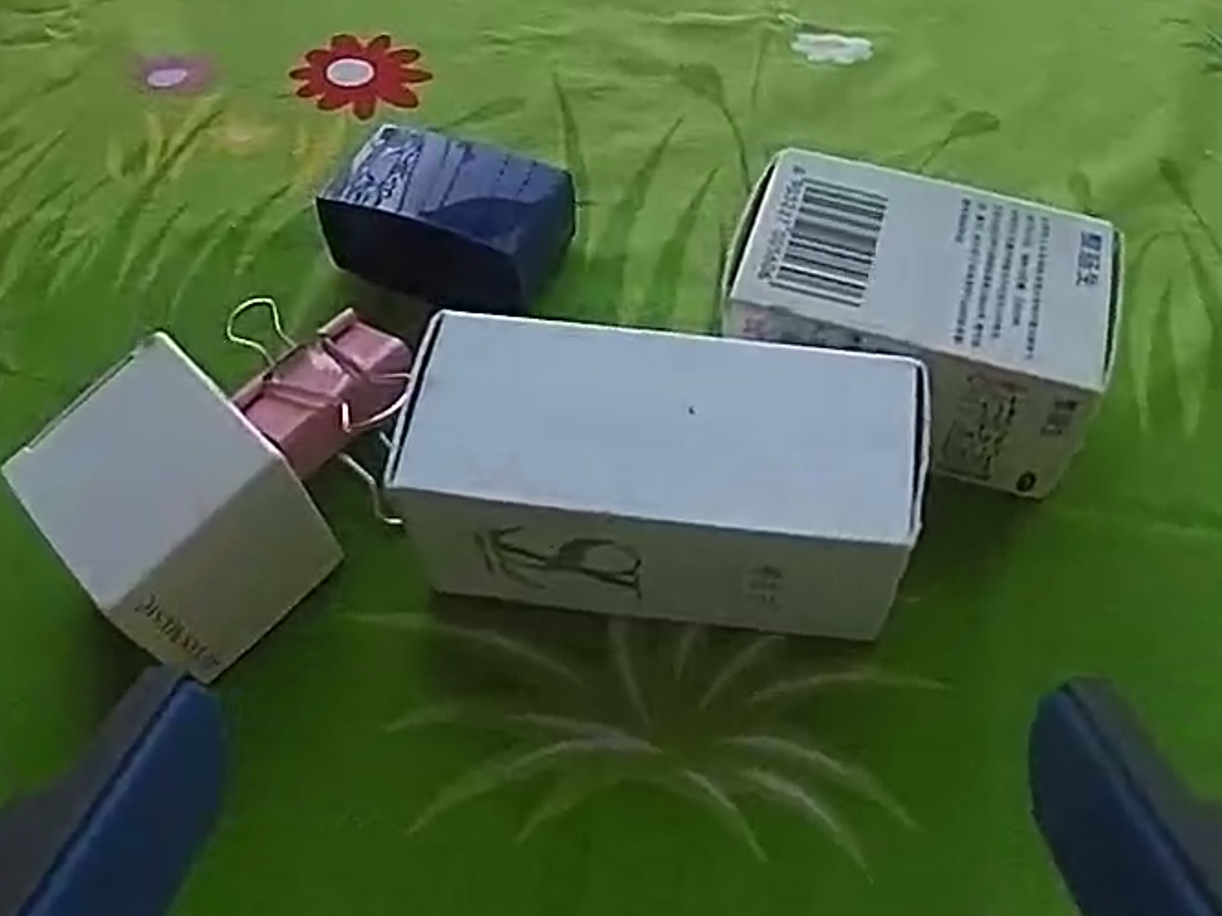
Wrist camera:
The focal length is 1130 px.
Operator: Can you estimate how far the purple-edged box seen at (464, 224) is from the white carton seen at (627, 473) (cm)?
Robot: 7.5
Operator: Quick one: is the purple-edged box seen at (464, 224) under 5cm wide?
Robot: Yes.
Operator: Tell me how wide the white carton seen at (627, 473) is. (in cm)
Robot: 5.0
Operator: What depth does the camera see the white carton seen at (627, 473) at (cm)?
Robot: 17.4
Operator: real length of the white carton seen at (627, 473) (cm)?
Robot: 8.3
